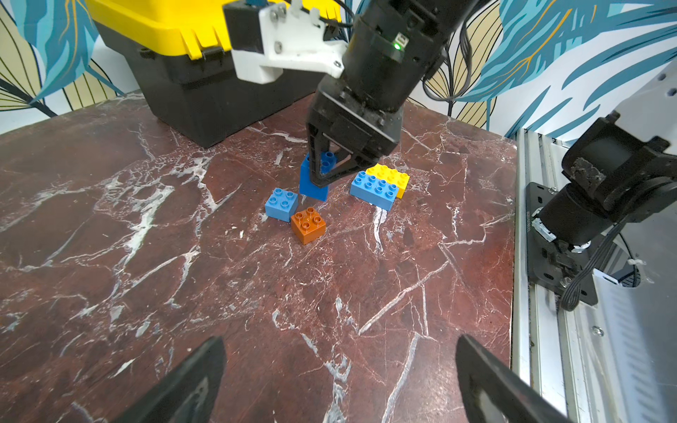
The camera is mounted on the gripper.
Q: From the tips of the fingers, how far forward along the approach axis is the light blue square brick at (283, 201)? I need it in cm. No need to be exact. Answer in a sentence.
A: In the pointing direction, the distance still to close between the jaws and the light blue square brick at (283, 201) is 21cm.
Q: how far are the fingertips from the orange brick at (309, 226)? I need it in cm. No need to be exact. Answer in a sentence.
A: The gap between the jaw tips and the orange brick at (309, 226) is about 19cm.
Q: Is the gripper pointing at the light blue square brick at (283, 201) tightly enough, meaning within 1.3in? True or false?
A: False
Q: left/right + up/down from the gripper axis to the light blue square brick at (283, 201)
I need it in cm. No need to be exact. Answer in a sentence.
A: The alignment correction needed for the light blue square brick at (283, 201) in gripper coordinates is 7cm left and 4cm down.
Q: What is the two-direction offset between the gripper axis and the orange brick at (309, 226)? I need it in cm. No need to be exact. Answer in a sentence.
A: The alignment correction needed for the orange brick at (309, 226) in the gripper's frame is 3cm left and 5cm down.
